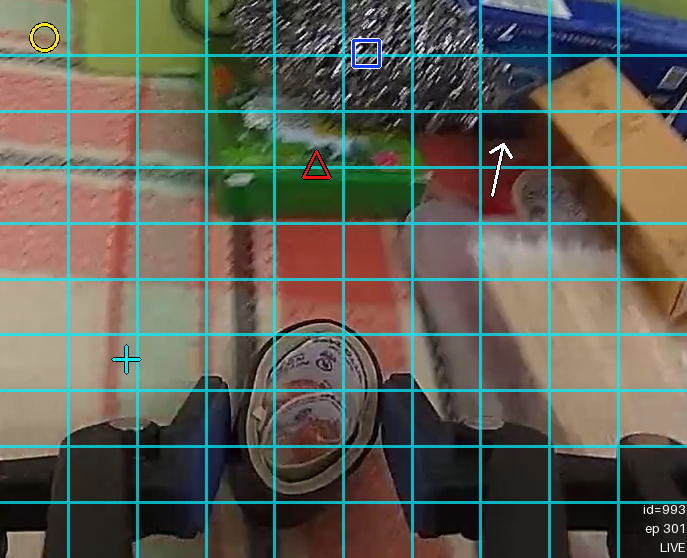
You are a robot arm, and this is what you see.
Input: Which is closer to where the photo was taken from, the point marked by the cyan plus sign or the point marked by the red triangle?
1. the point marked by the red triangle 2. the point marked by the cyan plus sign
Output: 2
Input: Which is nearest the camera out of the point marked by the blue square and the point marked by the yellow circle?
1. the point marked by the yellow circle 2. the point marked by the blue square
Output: 2
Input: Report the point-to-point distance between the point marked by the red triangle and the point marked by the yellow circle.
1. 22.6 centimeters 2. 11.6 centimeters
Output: 2
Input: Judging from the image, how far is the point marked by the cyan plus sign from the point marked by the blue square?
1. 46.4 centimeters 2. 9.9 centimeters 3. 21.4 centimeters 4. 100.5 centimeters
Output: 2
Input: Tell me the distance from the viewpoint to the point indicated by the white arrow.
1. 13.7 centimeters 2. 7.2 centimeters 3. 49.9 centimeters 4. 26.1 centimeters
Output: 4
